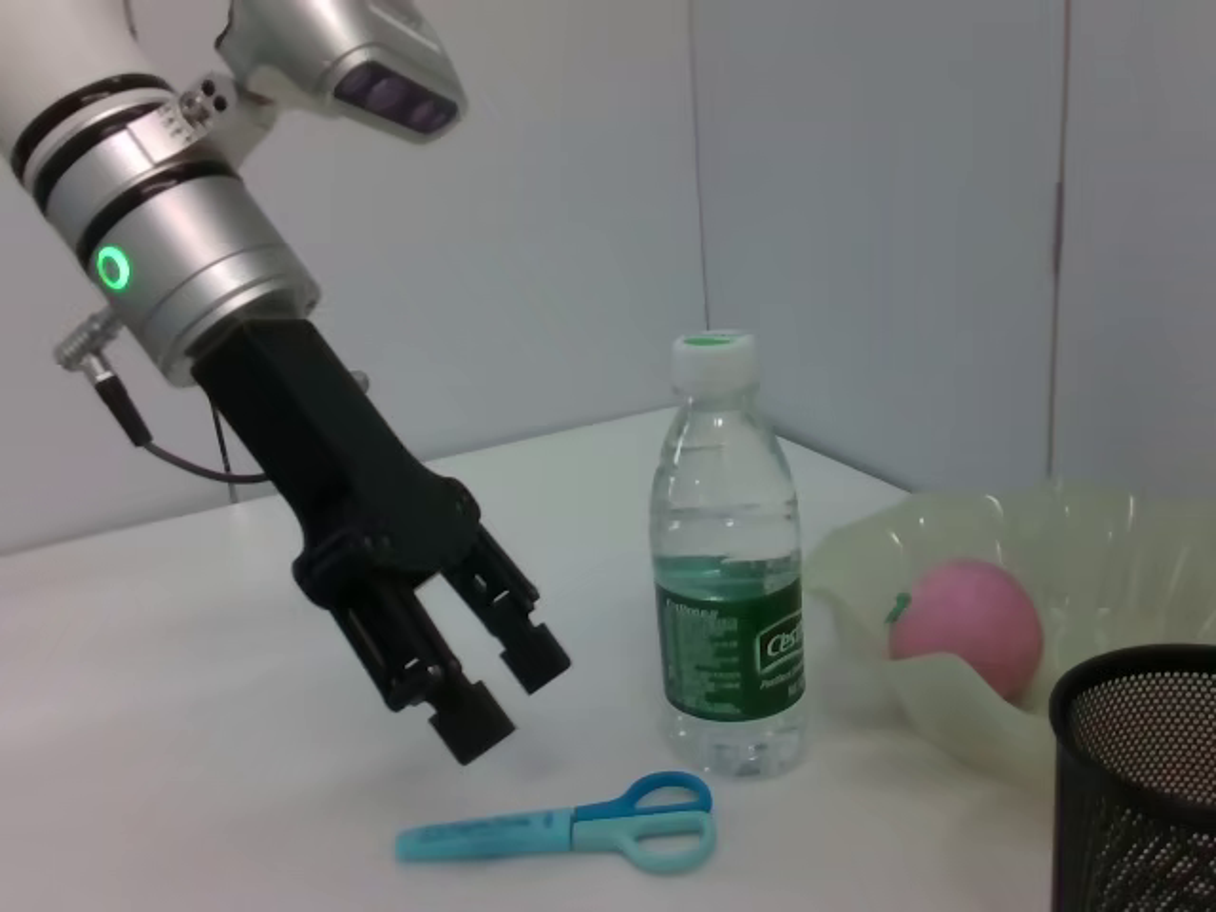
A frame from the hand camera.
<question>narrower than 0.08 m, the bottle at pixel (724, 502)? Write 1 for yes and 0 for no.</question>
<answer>1</answer>
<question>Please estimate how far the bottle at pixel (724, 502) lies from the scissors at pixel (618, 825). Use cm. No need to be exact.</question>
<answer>About 13 cm apart.</answer>
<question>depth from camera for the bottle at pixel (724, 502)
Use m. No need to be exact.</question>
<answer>That's 0.44 m.</answer>
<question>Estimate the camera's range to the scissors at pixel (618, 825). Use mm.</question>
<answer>Roughly 432 mm.</answer>
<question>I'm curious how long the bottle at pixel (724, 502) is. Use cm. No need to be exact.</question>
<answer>It comes to about 18 cm.</answer>
